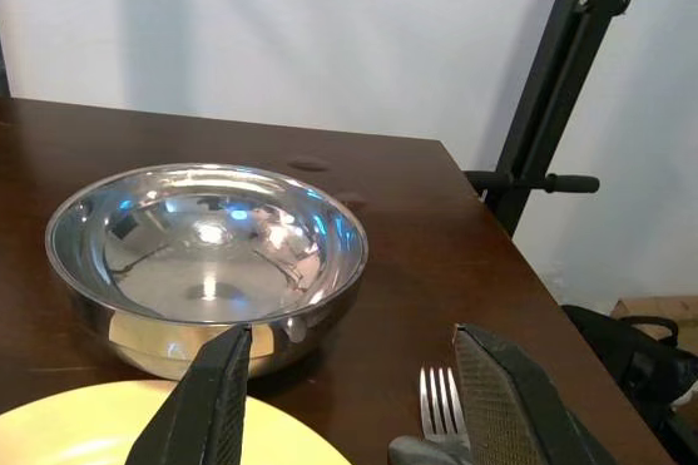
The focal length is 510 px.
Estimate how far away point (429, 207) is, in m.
0.47
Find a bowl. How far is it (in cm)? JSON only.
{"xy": [173, 255], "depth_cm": 29.4}
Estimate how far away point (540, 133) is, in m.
0.77
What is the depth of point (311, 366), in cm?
27.7
